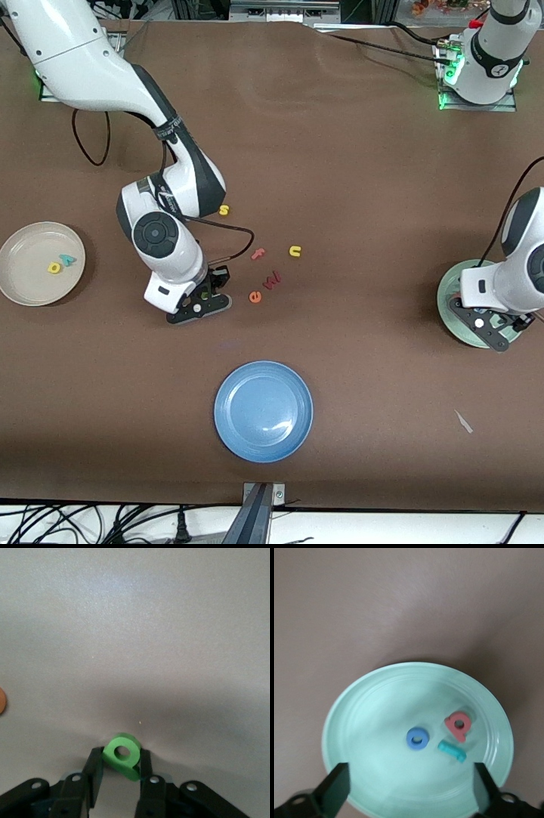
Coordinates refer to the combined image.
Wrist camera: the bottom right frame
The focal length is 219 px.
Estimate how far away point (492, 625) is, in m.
0.216
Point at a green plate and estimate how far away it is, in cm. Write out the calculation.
Pixel: (368, 716)
Edges: (321, 740), (512, 740)
Size in pixels = 512 - 321 = 191 px
Physical size: about 19.5 cm
Distance from the camera = focal length * physical size / size in pixels = 219 * 19.5 / 191 = 22.4 cm
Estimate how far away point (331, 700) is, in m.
0.240
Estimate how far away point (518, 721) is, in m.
0.244
